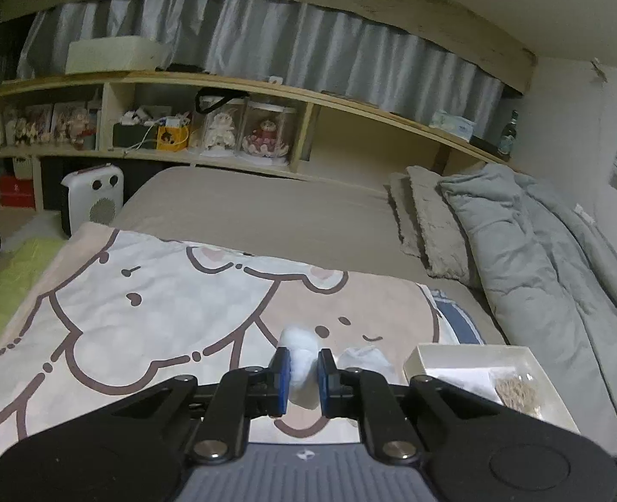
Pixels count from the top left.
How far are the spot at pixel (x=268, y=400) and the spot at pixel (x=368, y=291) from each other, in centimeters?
51.0
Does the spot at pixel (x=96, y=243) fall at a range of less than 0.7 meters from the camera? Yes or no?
Yes
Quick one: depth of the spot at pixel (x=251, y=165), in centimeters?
105.5
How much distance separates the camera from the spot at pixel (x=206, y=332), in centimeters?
40.8
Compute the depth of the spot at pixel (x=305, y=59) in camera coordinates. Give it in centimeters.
113.8
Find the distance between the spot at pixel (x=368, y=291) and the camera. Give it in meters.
0.583
